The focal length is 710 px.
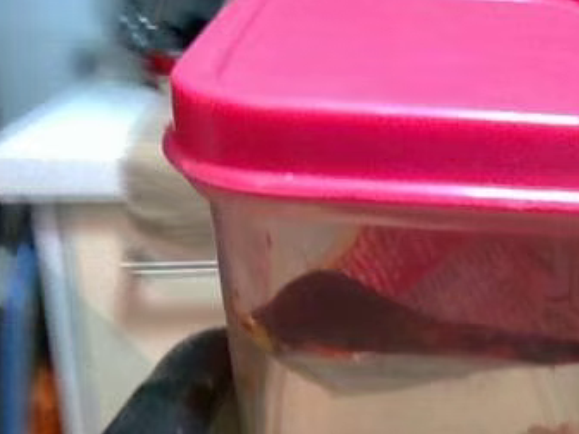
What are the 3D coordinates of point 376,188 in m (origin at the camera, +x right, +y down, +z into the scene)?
(0.007, -0.002, 0.058)

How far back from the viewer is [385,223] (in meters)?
0.060

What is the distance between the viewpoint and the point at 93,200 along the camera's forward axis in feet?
1.806

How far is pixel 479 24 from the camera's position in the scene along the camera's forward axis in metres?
0.094

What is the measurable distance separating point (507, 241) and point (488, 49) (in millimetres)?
30

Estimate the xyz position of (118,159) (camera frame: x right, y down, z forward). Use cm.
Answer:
(-12.3, -4.0, 53.2)

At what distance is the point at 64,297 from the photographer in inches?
22.59

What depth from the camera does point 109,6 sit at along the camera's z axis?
1.028 meters

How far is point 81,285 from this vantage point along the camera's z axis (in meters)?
0.573

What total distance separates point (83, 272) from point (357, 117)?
0.542 meters

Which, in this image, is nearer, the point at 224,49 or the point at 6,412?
the point at 224,49

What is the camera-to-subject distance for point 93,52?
3.423 feet

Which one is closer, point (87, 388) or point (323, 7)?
point (323, 7)

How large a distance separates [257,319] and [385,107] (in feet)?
0.084

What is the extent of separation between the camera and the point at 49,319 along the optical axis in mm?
580

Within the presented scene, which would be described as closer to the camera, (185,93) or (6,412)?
(185,93)

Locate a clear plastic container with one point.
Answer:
(462, 383)
